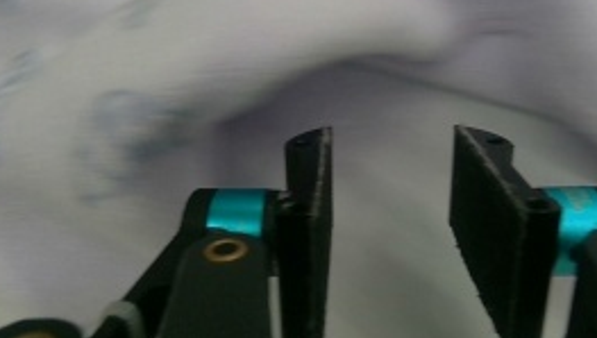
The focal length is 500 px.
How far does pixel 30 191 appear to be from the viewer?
15.2 centimetres

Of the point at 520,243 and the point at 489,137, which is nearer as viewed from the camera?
the point at 520,243

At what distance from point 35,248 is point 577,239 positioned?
14.0 cm

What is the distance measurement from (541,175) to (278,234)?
0.077 m

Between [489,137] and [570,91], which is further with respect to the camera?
[570,91]

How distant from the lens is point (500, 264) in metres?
0.078

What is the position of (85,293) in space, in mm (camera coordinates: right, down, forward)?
(-56, 33, 136)

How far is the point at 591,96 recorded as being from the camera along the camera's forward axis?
124 mm

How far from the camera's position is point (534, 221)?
6.9cm

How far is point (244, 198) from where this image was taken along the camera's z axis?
84 mm

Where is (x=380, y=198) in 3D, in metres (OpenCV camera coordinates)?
(0.022, 0.008, 0.129)

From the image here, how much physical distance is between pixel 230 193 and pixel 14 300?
9.0 cm

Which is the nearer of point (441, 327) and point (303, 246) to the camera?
point (303, 246)

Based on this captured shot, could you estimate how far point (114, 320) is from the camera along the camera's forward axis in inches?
2.65

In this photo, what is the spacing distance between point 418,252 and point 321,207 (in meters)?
0.050

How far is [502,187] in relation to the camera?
0.076 meters

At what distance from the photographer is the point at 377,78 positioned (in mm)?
144
